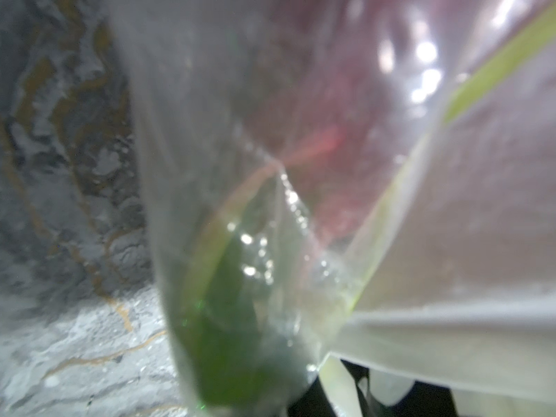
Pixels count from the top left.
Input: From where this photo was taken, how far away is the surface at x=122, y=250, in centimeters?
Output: 8.9 centimeters
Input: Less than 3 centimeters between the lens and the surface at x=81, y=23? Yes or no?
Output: no
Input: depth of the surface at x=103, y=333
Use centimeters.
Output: 9.9 centimeters
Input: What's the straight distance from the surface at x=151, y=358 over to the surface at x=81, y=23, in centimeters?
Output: 12.2 centimeters
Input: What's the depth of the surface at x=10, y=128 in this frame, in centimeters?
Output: 6.5 centimeters
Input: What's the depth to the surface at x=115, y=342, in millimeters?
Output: 103 millimeters
